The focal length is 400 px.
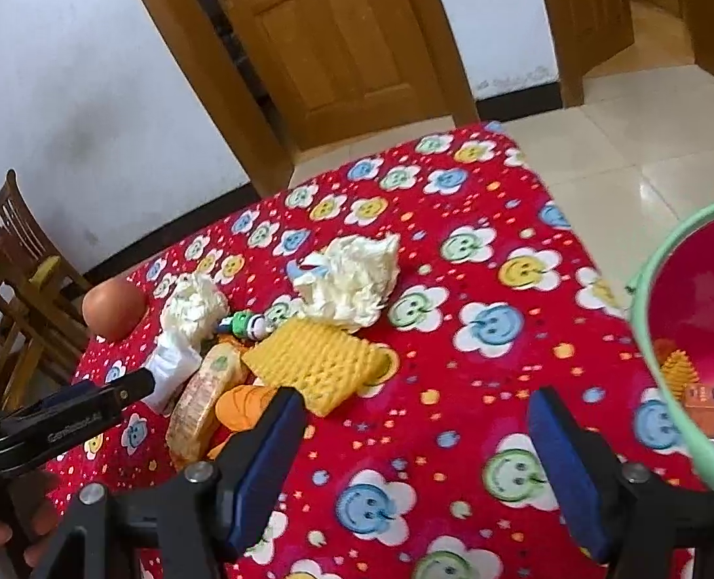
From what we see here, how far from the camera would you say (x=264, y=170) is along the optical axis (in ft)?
5.445

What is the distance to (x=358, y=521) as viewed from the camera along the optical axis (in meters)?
0.174

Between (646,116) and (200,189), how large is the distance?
1.891m

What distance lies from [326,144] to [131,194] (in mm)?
1005

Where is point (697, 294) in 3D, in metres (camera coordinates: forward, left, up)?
(0.257, -0.293, -0.005)

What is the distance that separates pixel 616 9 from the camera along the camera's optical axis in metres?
1.350

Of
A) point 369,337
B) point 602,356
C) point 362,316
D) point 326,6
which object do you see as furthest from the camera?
point 326,6

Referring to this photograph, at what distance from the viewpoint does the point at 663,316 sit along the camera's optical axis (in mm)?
256

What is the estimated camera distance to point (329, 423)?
0.218 meters

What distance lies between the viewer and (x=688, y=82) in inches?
44.78

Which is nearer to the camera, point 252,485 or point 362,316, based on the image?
point 252,485

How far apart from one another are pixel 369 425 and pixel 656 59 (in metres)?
2.212

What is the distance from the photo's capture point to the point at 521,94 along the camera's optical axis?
1.306m

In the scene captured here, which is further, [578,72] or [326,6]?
[326,6]

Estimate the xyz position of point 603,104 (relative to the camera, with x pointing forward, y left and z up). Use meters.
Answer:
(1.246, -0.950, 0.748)

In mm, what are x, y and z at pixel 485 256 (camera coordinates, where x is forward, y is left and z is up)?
(251, -83, 21)

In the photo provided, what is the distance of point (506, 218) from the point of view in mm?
266

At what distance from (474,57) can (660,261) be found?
130.7 cm

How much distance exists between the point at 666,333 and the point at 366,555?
0.321m

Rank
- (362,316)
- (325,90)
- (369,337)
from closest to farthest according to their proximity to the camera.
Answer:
(362,316)
(369,337)
(325,90)

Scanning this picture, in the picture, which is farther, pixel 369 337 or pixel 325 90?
pixel 325 90

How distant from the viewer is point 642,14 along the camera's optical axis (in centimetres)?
179.4

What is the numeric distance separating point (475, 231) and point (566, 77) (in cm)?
141.9
